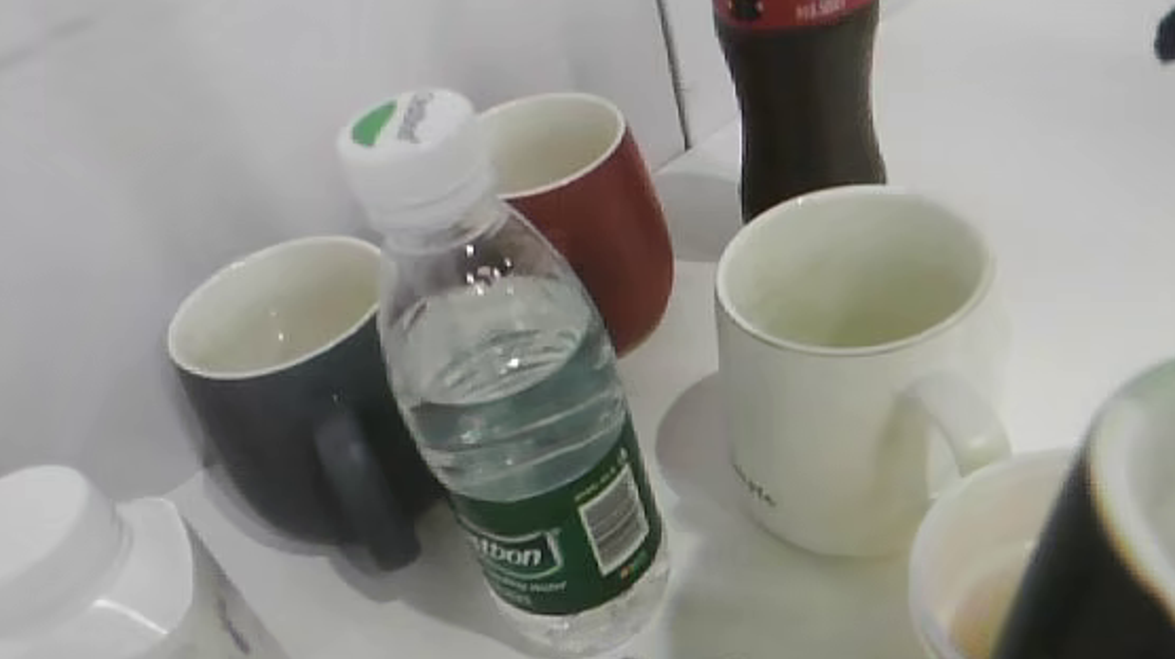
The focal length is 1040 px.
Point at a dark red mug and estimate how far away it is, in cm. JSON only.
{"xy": [590, 203], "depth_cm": 38.4}
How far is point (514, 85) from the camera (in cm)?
46.2
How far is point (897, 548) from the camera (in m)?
0.332
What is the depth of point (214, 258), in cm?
40.3
